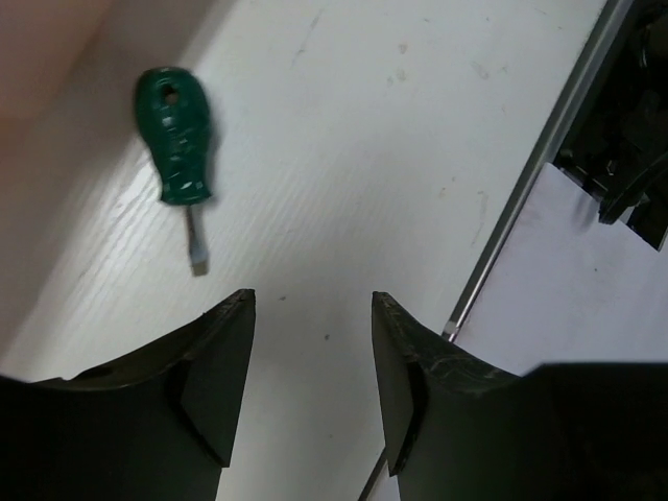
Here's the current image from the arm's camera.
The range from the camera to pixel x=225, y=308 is 12 cm.
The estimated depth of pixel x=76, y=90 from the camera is 19 cm.
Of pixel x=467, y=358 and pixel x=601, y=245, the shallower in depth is pixel x=467, y=358.
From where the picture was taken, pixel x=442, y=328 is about 25 cm away.
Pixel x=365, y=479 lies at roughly 25 cm from the camera.
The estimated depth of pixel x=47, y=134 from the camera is 19 cm.
